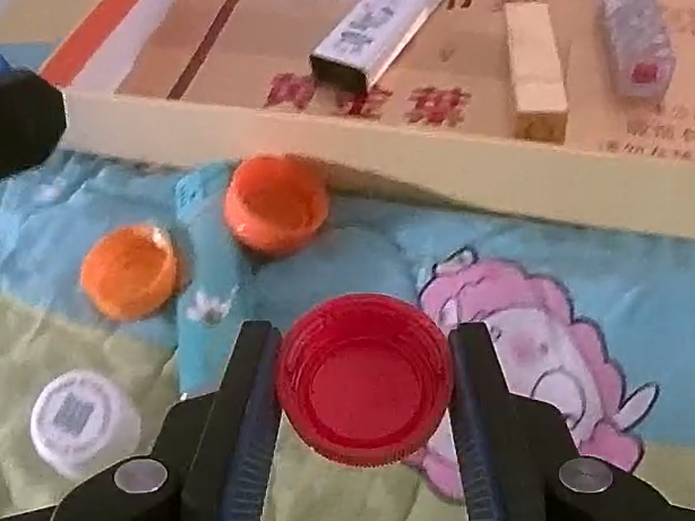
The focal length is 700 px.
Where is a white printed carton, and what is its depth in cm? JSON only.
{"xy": [384, 28], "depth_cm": 26.4}
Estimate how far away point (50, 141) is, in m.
0.123
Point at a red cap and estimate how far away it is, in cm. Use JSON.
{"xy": [363, 391], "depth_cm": 11.7}
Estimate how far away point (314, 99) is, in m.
0.260
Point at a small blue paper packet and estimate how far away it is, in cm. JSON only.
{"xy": [214, 292], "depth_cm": 19.4}
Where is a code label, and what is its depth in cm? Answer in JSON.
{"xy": [74, 416], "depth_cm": 16.9}
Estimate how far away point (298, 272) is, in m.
0.208
